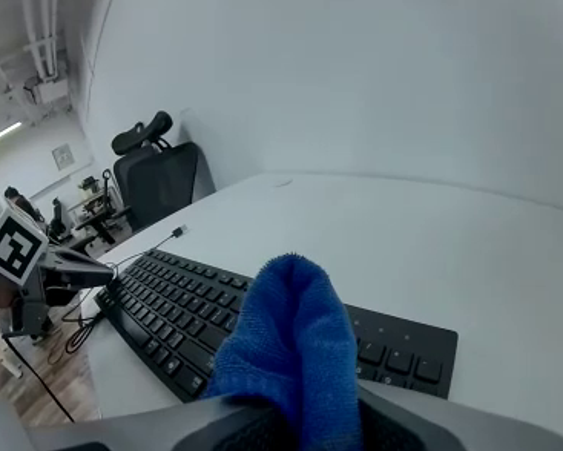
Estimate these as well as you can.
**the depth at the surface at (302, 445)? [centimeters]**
approximately 6.3 centimeters

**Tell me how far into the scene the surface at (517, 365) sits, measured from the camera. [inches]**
approximately 3.5 inches

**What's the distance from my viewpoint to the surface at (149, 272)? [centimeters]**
approximately 32.2 centimeters

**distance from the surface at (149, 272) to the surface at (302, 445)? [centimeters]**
approximately 32.6 centimeters

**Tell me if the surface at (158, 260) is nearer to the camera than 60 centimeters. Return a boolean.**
true

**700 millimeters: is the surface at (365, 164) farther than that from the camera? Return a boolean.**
false

